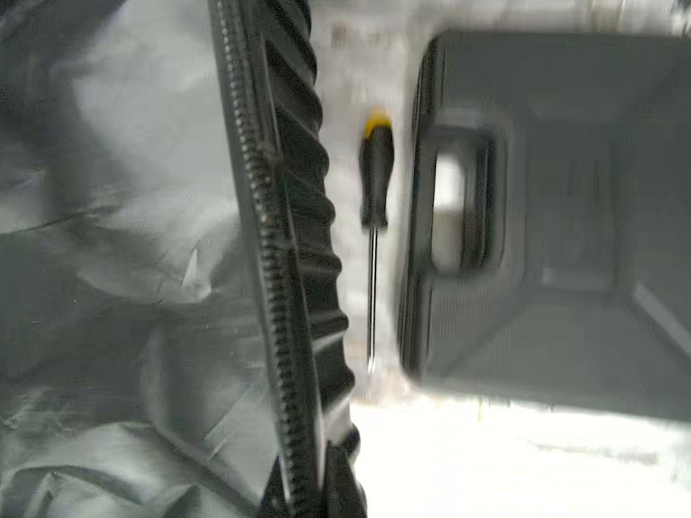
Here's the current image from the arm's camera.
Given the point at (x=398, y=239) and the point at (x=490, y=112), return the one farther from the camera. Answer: the point at (x=398, y=239)
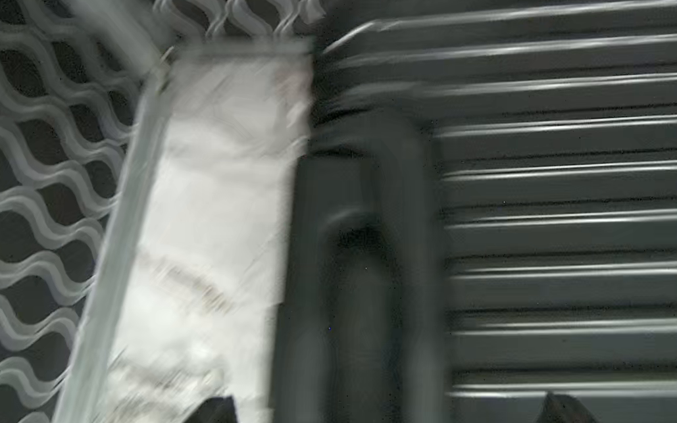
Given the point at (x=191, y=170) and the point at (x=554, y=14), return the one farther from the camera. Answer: the point at (x=191, y=170)
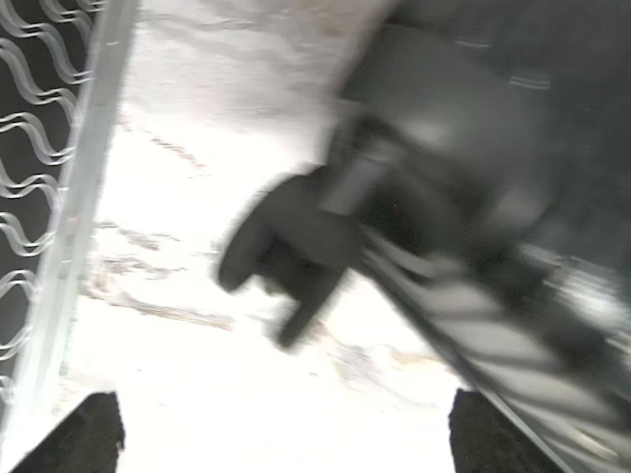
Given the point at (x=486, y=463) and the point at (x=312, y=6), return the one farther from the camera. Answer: the point at (x=312, y=6)
